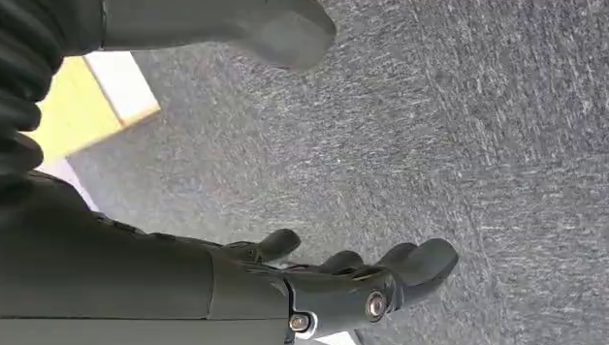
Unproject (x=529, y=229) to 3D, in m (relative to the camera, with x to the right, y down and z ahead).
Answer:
(0.410, 0.103, 0.727)

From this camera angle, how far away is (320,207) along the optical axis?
1103mm

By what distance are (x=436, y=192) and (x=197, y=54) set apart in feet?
2.275

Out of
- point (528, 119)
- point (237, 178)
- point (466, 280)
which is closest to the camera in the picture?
point (528, 119)

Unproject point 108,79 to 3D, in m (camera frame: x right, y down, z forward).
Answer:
(-0.590, -0.279, 1.322)

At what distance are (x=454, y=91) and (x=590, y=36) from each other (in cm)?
21.3

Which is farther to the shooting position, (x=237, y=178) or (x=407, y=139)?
(x=237, y=178)

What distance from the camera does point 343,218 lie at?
3.485 feet

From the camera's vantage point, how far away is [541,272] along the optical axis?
75.7 centimetres

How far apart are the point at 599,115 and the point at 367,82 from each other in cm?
39.4

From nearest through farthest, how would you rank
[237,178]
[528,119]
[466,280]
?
1. [528,119]
2. [466,280]
3. [237,178]

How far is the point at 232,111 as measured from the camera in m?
1.132

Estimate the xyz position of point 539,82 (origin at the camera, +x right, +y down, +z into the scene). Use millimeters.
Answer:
(346, -132, 591)

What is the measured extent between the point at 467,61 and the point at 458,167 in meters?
0.203

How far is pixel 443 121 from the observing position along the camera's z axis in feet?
2.406

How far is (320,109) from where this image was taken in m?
0.916

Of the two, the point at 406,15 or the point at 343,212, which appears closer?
the point at 406,15

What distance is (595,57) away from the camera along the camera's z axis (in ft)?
1.737

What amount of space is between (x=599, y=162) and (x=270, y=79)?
674mm

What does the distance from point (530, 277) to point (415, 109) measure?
15.78 inches

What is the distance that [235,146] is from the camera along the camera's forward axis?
1.212 metres

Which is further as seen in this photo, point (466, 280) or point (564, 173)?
point (466, 280)

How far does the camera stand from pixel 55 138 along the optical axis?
4.136 ft
